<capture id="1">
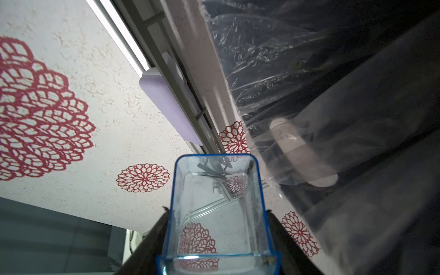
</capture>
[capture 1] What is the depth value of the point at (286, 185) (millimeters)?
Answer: 125 millimetres
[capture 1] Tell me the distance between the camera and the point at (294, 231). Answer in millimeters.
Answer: 702 millimetres
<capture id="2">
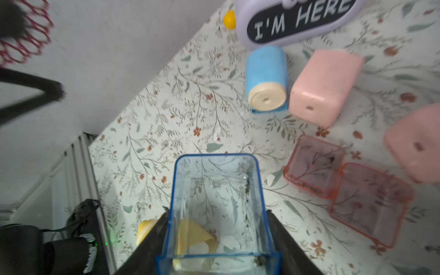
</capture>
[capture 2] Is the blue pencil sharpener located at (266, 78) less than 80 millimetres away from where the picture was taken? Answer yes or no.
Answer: no
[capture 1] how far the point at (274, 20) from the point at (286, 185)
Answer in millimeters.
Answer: 135 millimetres
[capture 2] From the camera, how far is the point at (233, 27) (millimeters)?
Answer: 304 millimetres
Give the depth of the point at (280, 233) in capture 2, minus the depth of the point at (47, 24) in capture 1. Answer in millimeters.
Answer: -157 millimetres
